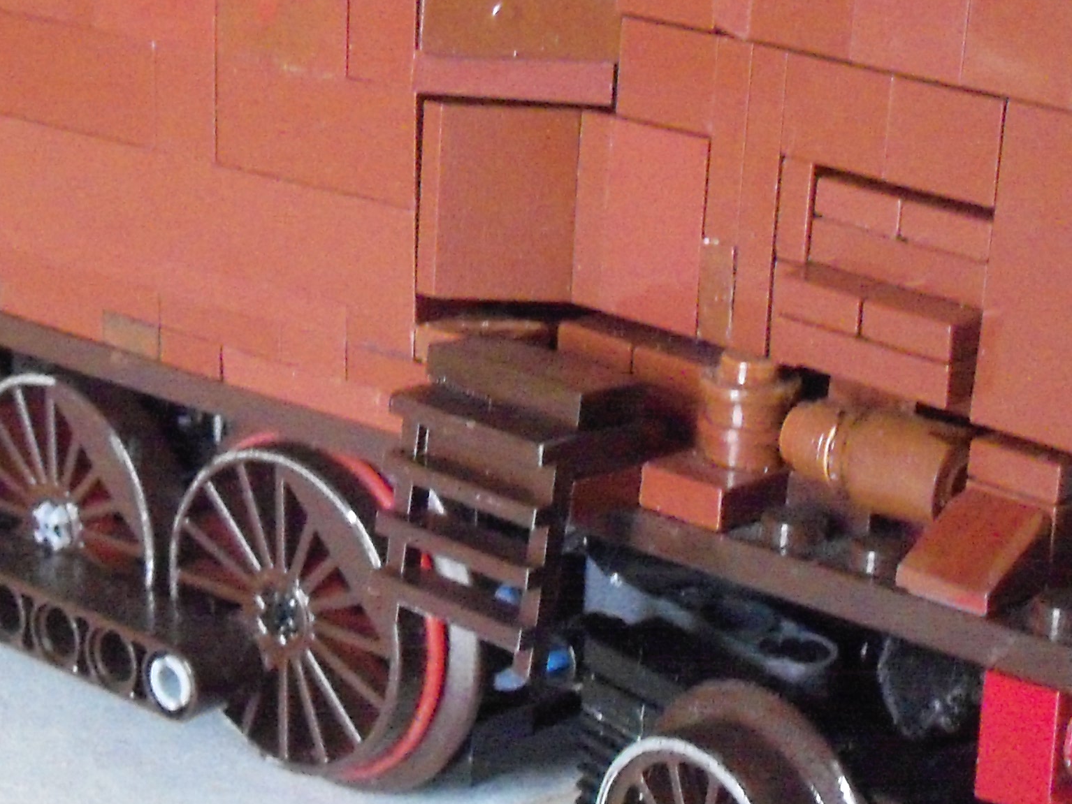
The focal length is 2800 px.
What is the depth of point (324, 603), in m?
0.246
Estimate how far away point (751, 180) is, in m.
0.216
